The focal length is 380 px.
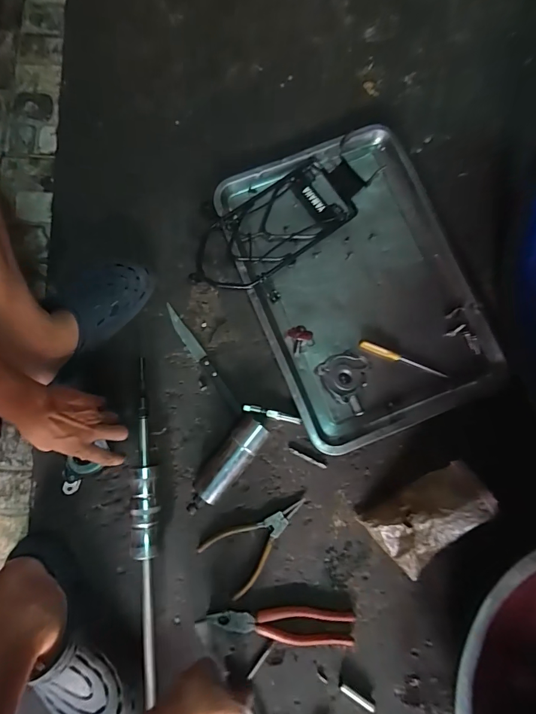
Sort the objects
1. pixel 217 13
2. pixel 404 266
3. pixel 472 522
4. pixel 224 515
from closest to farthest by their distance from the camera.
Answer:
1. pixel 472 522
2. pixel 224 515
3. pixel 404 266
4. pixel 217 13

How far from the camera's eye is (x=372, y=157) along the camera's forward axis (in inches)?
26.44

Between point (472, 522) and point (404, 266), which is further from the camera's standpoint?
point (404, 266)

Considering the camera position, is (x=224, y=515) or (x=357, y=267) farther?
(x=357, y=267)

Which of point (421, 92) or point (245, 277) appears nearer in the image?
point (245, 277)

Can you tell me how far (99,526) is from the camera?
57.6 cm

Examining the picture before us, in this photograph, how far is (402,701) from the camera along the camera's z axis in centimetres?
56.6

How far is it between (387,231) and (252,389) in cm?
35.3

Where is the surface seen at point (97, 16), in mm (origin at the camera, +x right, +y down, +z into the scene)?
(-353, -708, 745)

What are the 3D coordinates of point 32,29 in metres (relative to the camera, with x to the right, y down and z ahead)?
(-0.467, -0.648, 0.705)

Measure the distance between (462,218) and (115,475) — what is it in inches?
28.47

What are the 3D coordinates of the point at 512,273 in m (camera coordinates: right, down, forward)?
(0.386, -0.133, 0.616)

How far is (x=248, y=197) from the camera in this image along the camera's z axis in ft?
2.164

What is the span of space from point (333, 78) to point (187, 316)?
547 mm

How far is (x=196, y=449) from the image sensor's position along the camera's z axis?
60.3 cm

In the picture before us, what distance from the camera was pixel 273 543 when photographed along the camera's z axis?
585 mm

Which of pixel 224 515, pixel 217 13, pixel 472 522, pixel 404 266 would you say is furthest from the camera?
pixel 217 13

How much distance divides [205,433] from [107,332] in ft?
0.735

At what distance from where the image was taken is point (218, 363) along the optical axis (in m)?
0.618

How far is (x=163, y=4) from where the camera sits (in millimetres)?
741

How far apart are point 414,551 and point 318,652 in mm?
199

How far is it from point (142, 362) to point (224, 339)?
0.454ft

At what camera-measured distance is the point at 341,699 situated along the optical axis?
559 millimetres
